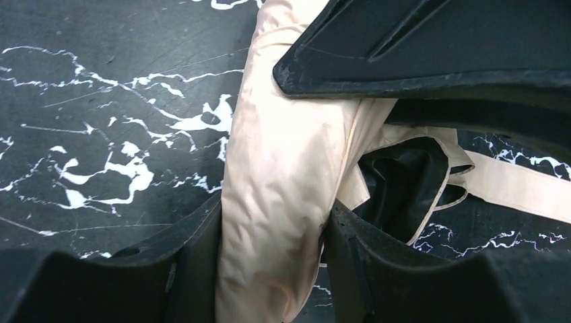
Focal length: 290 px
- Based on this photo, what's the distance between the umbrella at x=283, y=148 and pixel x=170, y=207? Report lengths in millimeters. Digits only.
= 77
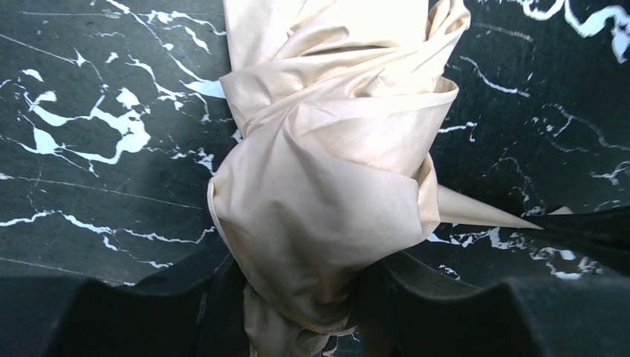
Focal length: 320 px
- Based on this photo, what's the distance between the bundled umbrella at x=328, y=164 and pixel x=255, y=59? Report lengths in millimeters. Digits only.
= 51
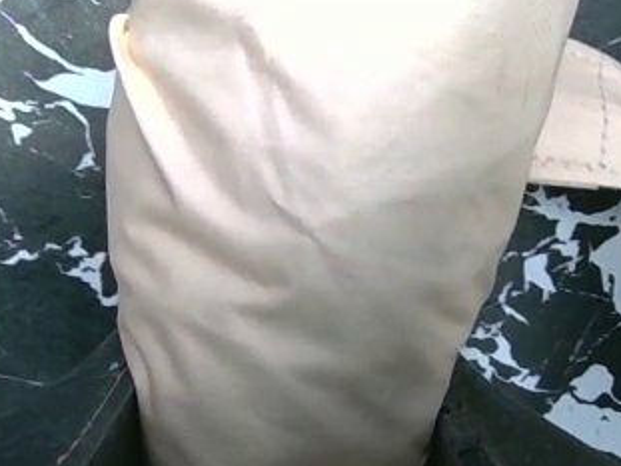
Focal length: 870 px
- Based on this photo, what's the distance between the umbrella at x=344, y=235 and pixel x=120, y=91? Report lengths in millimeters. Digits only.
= 32
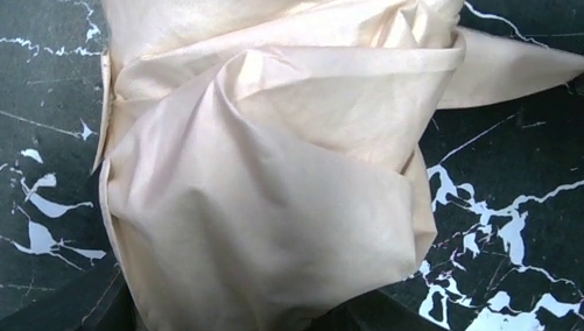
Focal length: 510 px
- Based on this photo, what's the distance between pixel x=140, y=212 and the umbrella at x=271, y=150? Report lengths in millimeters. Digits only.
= 26
